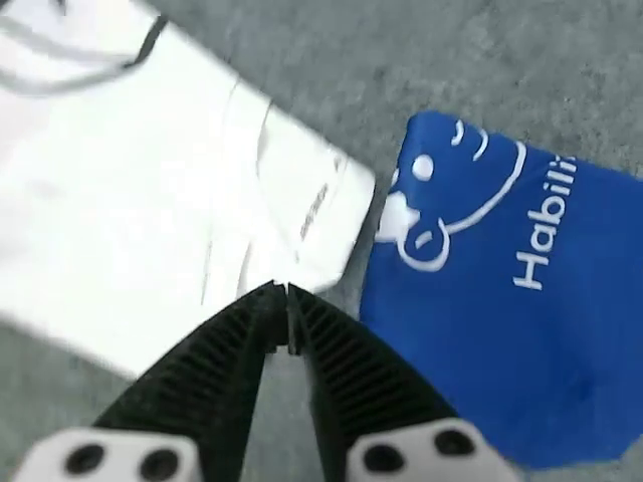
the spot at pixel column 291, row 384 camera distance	23 centimetres
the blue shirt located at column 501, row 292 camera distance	23 centimetres
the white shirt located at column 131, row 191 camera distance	21 centimetres
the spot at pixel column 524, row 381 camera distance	24 centimetres
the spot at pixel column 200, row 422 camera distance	8 centimetres
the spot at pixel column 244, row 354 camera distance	10 centimetres
